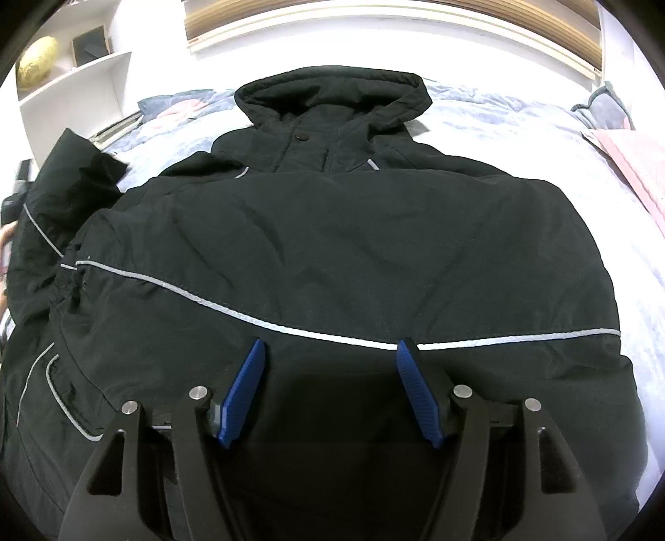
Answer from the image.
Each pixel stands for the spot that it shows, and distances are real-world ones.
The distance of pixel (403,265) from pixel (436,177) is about 0.079 m.
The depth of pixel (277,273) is 0.143 m.
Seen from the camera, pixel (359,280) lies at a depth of 0.136 m.
